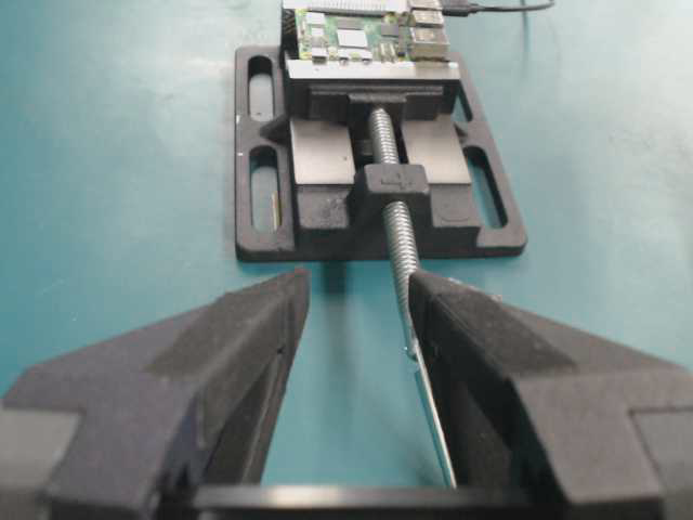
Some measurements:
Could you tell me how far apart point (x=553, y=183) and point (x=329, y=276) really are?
approx. 17.2 centimetres
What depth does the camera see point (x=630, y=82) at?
approx. 53.7 centimetres
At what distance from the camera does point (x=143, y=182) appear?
approx. 41.3 centimetres
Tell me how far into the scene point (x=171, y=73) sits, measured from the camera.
approx. 48.6 centimetres
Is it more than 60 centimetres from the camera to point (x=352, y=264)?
no
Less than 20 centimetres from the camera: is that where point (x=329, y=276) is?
no
